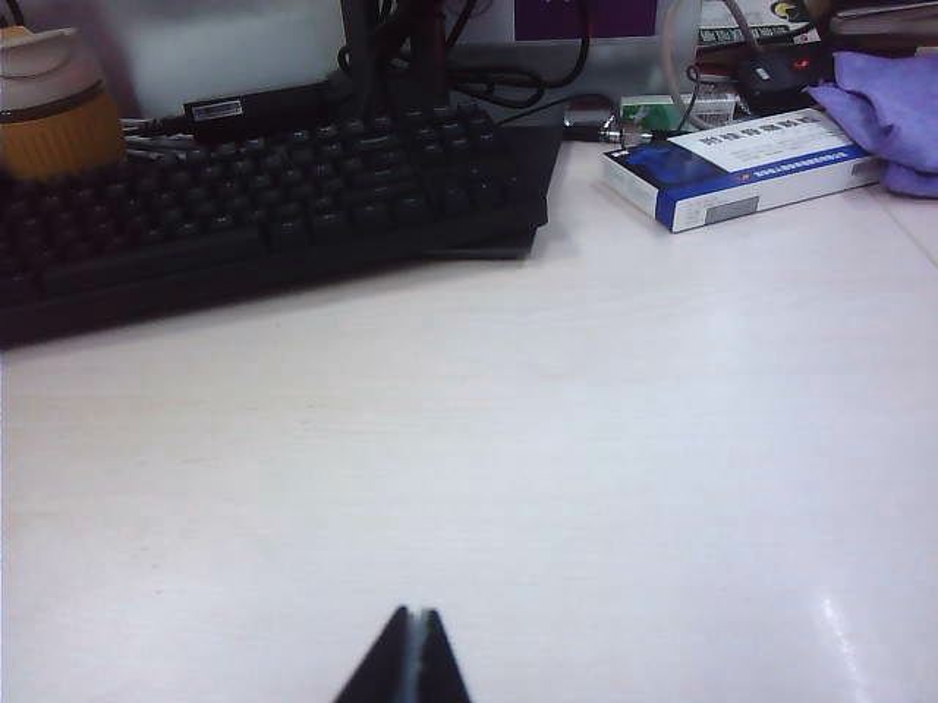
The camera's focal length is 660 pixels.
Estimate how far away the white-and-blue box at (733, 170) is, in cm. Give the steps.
Physical size ≈ 16.4 cm
Opposite edges: (624, 196), (854, 142)
Size in the image = √((854 - 624)² + (196 - 142)²) = 236 px
Distance = focal length × physical size / size in the image = 660 × 16.4 / 236 = 45.9 cm
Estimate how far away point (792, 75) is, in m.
0.541
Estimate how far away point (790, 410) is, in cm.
29.0
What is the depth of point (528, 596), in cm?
22.6
